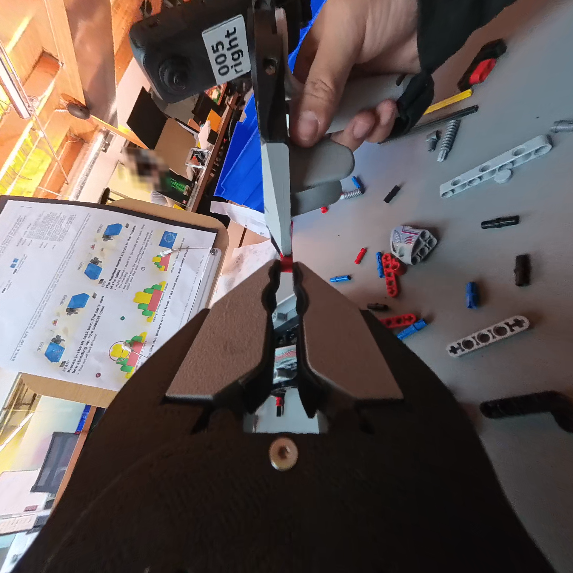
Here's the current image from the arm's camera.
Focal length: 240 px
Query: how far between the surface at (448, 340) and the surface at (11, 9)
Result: 239.7in
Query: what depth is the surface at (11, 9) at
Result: 125.6in
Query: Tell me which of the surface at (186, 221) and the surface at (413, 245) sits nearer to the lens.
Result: the surface at (413, 245)
